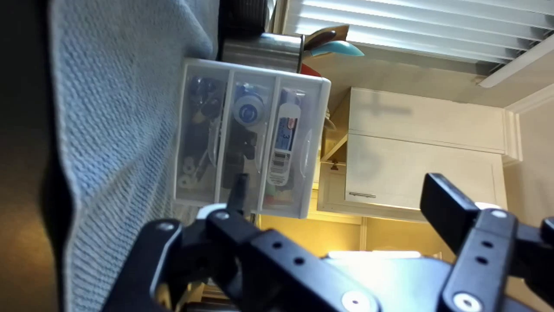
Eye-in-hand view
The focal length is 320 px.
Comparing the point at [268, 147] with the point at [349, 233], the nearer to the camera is the point at [268, 147].
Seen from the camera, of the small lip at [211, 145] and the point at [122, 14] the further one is the small lip at [211, 145].
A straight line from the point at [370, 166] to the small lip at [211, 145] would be 163.6cm long.
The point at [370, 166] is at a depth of 188.6cm.
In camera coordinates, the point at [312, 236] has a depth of 419.4cm.
